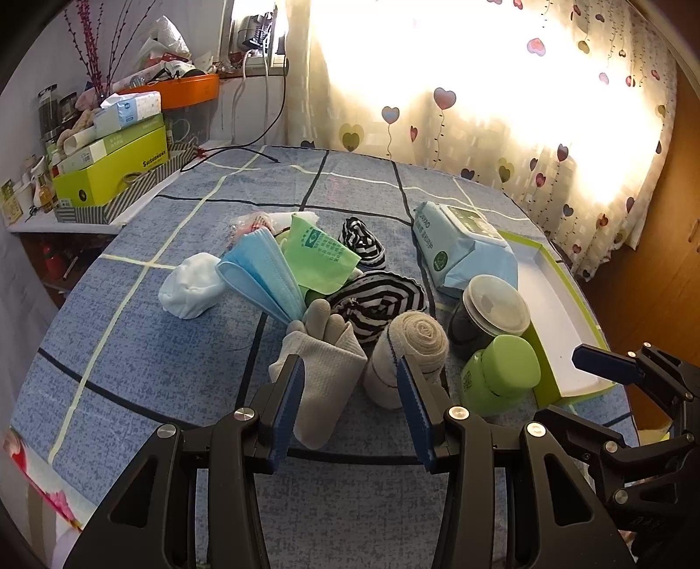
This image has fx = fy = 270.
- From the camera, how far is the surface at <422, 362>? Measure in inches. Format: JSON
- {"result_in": 5.7}
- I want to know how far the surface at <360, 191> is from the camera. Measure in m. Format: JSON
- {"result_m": 0.450}
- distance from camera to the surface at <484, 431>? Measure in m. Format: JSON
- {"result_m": 0.066}
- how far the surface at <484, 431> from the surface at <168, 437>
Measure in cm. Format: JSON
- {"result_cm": 9.7}
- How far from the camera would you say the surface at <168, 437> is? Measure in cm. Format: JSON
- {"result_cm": 6.1}
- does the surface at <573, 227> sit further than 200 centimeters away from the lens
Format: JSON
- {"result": false}
